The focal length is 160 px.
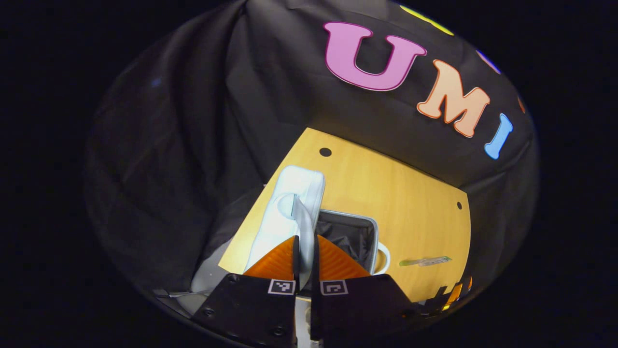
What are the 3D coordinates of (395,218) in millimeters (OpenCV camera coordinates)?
(286, 155, 434)

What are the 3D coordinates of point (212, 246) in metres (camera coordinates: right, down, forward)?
(-0.681, 0.558, 0.842)

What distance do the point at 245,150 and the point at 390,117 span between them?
72.7 cm

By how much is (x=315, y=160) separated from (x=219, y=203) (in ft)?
2.160

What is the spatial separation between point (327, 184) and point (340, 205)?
0.085 meters

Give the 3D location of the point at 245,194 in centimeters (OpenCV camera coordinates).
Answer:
(-41.7, 13.0, 94.8)

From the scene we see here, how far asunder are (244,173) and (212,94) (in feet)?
1.833

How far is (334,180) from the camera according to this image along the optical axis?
49.6 centimetres

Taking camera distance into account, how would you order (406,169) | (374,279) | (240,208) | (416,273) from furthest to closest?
(240,208) > (406,169) > (416,273) > (374,279)

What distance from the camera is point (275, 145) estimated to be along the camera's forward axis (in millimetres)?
810

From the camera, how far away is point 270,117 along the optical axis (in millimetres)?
647

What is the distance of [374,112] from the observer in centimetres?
44.8

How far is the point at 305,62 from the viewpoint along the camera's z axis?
36.7cm

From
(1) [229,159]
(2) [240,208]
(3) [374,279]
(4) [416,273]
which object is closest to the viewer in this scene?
(3) [374,279]

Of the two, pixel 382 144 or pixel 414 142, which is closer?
pixel 414 142

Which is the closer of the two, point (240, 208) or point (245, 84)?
point (245, 84)

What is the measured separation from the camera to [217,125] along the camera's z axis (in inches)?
21.67

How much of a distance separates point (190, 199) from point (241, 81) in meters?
0.620

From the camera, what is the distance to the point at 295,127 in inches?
26.13

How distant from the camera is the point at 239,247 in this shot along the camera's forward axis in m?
0.341

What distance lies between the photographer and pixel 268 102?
1.869 ft

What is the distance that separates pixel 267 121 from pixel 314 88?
0.995 feet
